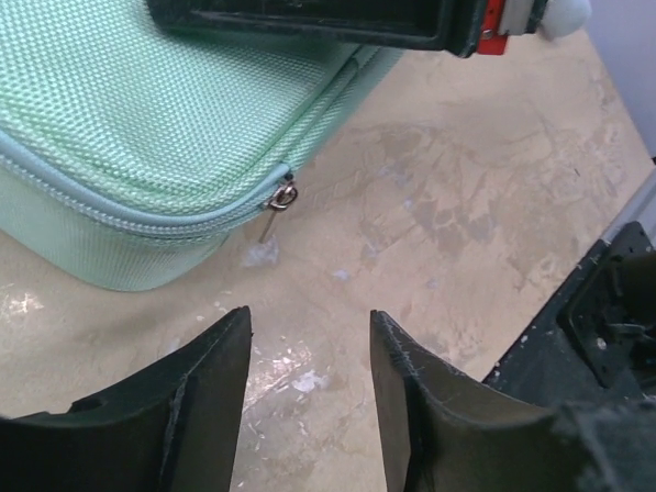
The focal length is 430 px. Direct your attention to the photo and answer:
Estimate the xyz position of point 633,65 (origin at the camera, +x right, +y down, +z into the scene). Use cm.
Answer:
(38.3, -22.7, 53.0)

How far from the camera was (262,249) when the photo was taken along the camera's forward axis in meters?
0.215

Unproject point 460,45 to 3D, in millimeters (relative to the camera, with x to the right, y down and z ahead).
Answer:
(34, -51, 108)

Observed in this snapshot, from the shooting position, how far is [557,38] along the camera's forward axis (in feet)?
1.574

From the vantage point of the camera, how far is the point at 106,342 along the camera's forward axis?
0.168 m

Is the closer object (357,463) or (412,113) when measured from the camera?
(357,463)

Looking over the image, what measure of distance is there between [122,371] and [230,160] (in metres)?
0.104

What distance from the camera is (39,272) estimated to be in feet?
0.534

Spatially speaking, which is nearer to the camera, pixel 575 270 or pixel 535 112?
pixel 575 270

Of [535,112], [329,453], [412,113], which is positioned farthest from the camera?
[535,112]

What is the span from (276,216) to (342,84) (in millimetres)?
91

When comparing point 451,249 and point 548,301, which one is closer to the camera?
point 451,249

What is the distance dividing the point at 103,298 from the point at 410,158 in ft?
0.677

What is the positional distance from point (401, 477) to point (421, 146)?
250mm

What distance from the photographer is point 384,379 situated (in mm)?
112

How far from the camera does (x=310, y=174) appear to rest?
244 mm

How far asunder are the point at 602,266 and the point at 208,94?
0.379 meters

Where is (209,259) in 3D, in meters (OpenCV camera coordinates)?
(-0.055, 0.006, 0.200)

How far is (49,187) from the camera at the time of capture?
9.6 cm

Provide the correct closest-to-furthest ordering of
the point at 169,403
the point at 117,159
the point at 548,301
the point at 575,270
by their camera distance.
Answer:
1. the point at 169,403
2. the point at 117,159
3. the point at 548,301
4. the point at 575,270

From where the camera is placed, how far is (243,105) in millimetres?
126

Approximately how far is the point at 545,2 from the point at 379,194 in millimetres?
167

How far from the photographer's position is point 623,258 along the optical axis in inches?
14.73
